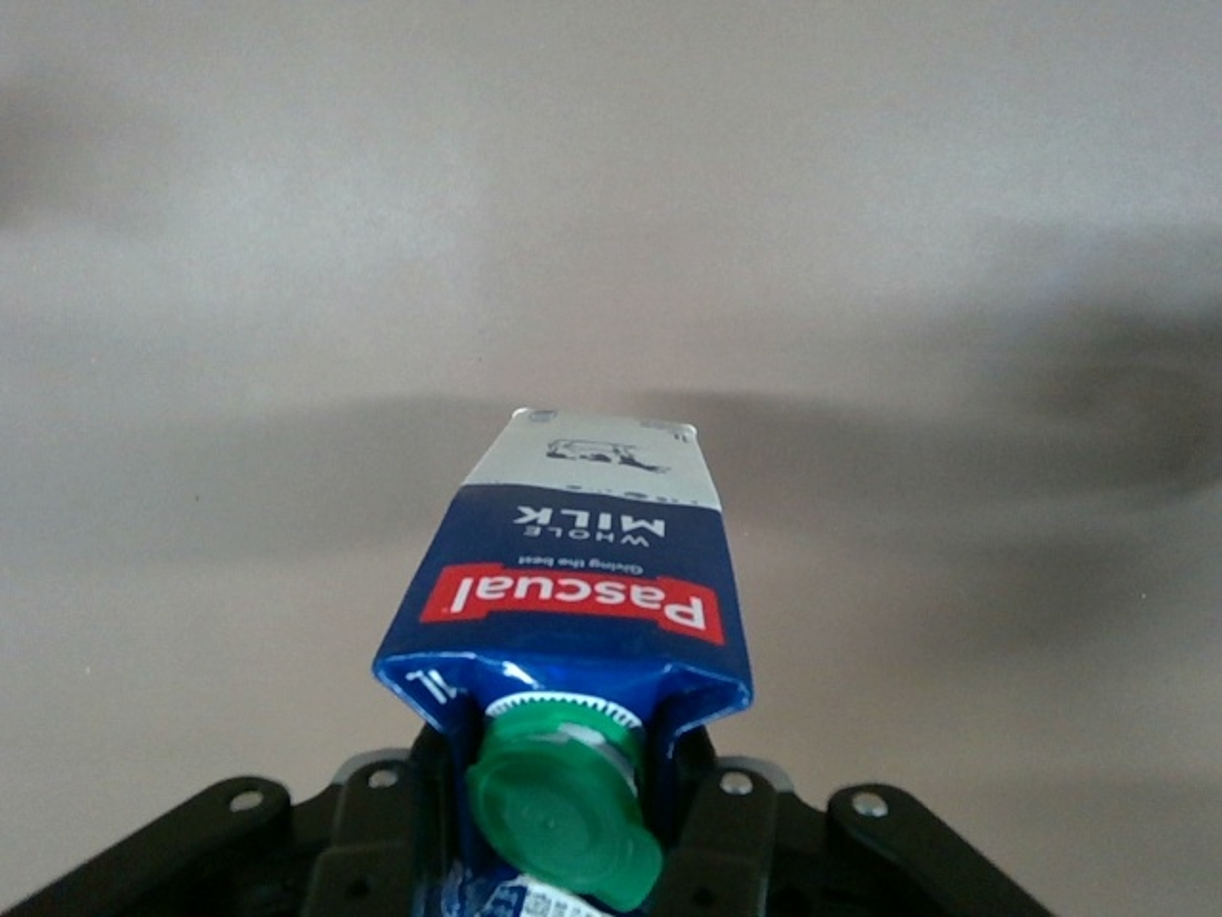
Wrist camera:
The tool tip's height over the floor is 0.31 m.
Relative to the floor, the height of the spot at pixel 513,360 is 0.00 m.
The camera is 0.45 m above the floor.
